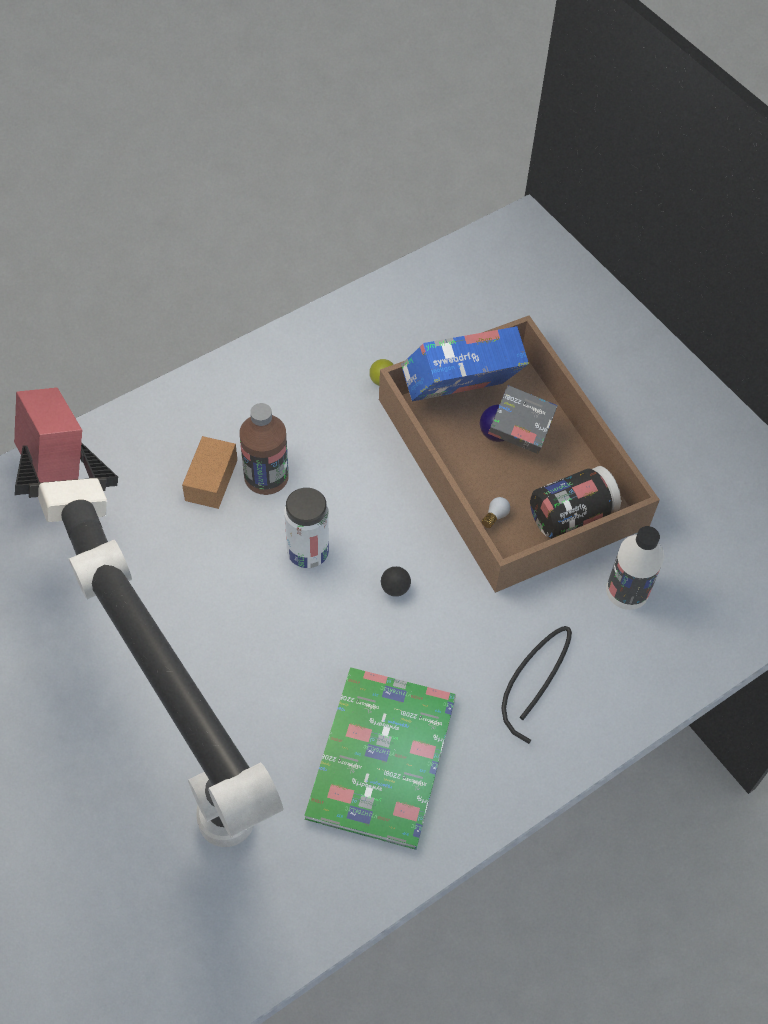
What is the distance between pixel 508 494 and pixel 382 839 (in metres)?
0.560

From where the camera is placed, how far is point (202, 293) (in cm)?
336.5

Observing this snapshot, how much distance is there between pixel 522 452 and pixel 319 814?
64.8 centimetres

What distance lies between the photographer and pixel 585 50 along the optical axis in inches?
77.57

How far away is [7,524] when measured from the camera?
1.897 meters

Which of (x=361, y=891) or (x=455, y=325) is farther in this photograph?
(x=455, y=325)

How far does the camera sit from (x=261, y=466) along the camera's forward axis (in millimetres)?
1875

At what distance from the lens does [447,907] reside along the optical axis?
99.93 inches

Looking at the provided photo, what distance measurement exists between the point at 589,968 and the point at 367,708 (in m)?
1.044

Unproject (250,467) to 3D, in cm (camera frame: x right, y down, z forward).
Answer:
(-19.3, -6.4, 188.7)

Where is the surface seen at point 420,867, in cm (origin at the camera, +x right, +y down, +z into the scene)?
(4.6, 44.8, 164.5)

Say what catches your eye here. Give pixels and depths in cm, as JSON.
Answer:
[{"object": "box", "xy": [48, 434], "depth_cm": 174.8}, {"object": "bulb", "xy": [496, 511], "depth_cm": 190.0}]

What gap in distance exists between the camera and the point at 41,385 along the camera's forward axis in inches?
125.59

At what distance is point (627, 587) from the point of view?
180.4 centimetres

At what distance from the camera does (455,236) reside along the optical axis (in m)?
2.232

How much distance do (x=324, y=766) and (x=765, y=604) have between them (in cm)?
67.4

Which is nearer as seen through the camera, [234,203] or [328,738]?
[328,738]

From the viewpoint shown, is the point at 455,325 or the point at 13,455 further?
the point at 455,325
